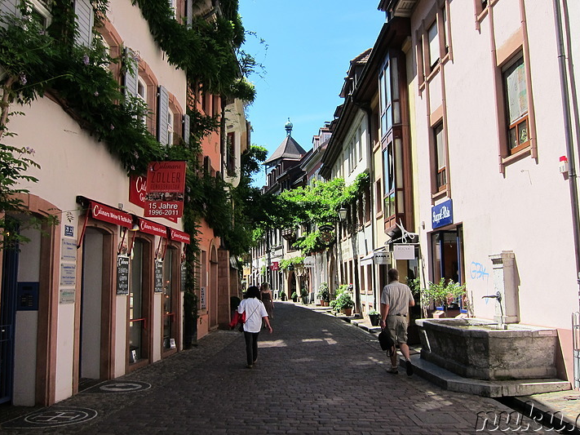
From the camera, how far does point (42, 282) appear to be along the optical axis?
779 centimetres

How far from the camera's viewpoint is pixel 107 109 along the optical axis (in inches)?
357

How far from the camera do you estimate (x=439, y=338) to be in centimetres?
992

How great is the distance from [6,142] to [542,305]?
809cm

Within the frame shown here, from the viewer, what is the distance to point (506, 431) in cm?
620

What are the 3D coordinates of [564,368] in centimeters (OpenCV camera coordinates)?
(399, 219, 838)

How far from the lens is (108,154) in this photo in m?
9.96

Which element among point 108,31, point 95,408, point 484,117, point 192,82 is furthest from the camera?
point 192,82

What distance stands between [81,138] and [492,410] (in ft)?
22.7

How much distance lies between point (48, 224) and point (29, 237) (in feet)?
6.31

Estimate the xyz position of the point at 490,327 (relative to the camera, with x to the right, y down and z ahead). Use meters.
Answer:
(3.57, 1.96, 10.28)

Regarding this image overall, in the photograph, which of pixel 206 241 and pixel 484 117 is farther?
pixel 206 241

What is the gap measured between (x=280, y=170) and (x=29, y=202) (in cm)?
6608

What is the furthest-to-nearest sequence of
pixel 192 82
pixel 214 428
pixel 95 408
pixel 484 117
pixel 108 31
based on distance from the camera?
pixel 192 82, pixel 484 117, pixel 108 31, pixel 95 408, pixel 214 428

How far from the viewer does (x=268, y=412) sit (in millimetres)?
7277

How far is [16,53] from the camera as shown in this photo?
5.92m

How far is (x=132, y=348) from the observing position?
38.8 feet

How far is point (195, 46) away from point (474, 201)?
7.48 metres

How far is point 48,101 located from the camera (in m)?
7.68

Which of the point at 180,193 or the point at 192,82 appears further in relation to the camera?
the point at 192,82

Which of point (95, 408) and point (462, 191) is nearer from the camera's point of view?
point (95, 408)

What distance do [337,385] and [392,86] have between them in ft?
41.3

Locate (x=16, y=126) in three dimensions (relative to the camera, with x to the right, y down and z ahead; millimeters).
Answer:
(-3162, -1057, 6749)
